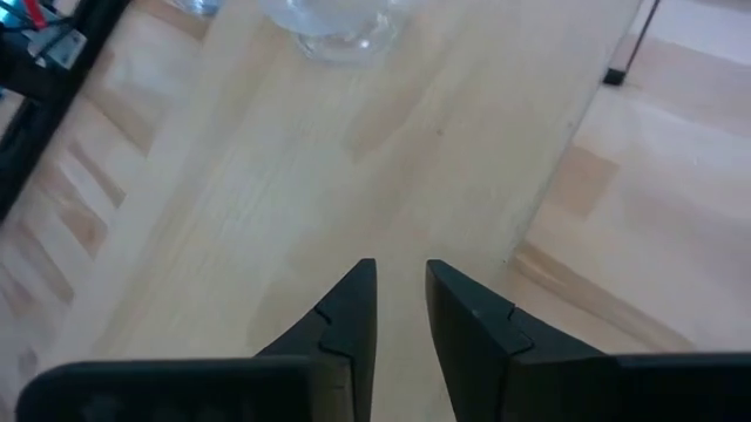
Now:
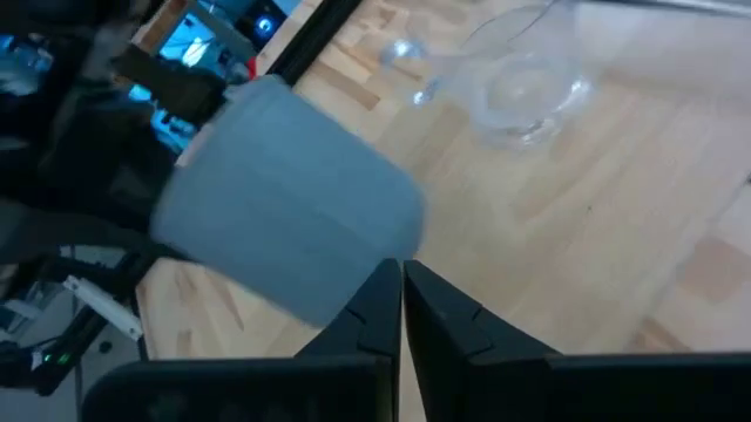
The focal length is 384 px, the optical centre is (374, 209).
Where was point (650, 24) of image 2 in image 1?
out of view
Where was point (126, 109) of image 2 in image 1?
moved
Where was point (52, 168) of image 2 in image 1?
moved
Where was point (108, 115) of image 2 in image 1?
moved
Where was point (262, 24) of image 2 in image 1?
out of view
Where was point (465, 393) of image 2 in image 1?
on the gripper
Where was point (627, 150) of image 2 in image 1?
[475, 45]
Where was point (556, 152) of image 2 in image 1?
[396, 59]
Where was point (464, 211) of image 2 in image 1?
[296, 152]
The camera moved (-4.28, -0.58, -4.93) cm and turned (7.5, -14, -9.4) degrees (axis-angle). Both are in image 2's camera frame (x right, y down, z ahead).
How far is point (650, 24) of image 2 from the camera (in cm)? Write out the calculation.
In image 1: out of view, so can't triangulate
Depth by eye: about 20.8 cm
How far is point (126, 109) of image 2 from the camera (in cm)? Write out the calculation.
In image 1: it moved, so can't triangulate
Depth by eye: about 15.2 cm
